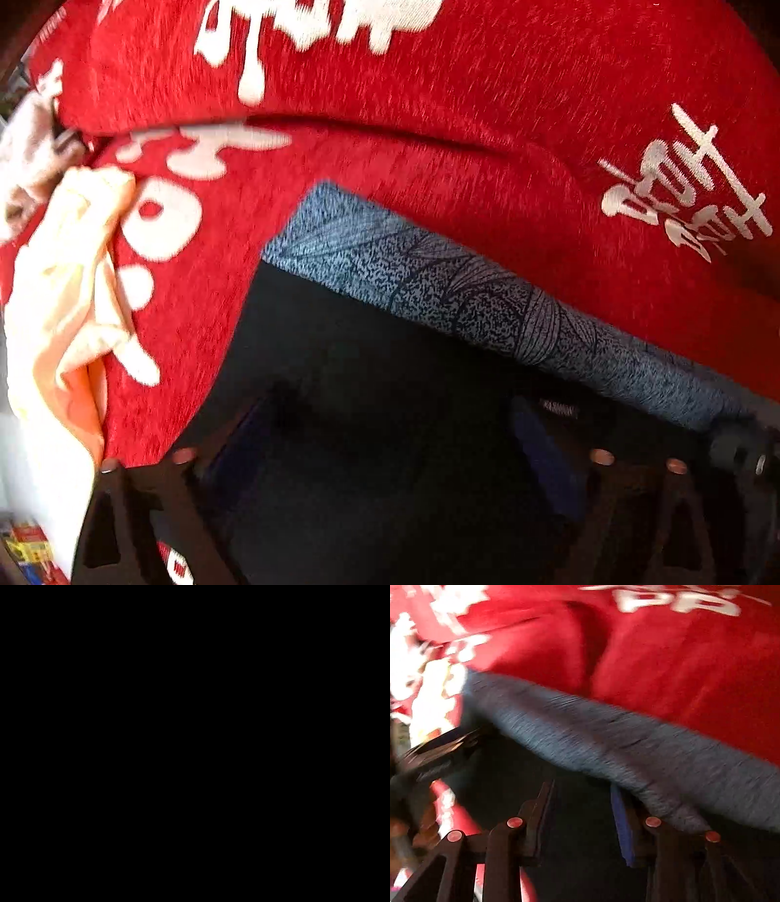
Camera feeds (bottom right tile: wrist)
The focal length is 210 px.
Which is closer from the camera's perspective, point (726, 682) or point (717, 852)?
point (717, 852)

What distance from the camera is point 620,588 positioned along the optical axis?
0.16m

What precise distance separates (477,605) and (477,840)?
31.3 centimetres

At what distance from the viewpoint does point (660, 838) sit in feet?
0.24

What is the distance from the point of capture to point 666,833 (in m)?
0.07

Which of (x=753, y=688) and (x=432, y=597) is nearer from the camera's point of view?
(x=753, y=688)

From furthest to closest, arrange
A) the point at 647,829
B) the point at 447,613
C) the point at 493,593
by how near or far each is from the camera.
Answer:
the point at 447,613 → the point at 493,593 → the point at 647,829

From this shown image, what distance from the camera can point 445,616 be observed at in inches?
10.25

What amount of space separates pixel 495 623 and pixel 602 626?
0.580ft

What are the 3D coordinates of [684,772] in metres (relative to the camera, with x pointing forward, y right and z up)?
(0.118, 0.063, -0.019)

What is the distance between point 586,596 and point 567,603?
27mm

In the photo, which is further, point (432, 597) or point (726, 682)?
point (432, 597)

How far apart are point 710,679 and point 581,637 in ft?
0.45

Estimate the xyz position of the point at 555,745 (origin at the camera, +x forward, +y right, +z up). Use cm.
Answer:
(14.0, -2.0, -0.2)

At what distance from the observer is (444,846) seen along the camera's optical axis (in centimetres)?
6.4

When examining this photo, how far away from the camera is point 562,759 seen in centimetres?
13.9

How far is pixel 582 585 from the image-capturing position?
0.550ft

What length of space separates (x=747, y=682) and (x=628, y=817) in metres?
0.13

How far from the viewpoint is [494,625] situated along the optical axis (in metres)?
0.26

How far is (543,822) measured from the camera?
0.09 metres

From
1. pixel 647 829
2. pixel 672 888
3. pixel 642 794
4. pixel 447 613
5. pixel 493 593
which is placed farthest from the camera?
pixel 447 613

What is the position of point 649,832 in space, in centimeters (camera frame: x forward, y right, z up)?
(8.0, 2.8, -3.9)

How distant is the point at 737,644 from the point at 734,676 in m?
0.03
